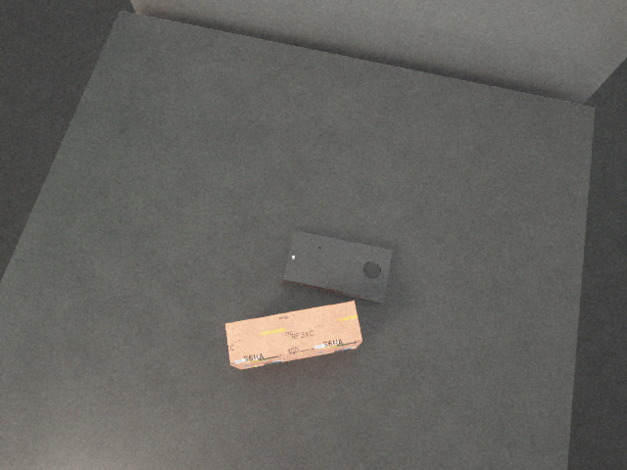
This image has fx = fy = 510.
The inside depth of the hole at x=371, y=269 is 0.9 cm.
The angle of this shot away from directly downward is 18°.
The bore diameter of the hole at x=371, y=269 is 3.2 cm.
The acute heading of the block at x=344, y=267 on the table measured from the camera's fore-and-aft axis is 79°.
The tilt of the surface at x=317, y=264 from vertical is 90°.
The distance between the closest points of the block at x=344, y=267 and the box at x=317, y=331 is 3.0 cm.
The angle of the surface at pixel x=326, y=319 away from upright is 90°.
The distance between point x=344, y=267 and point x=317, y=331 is 16.6 cm.
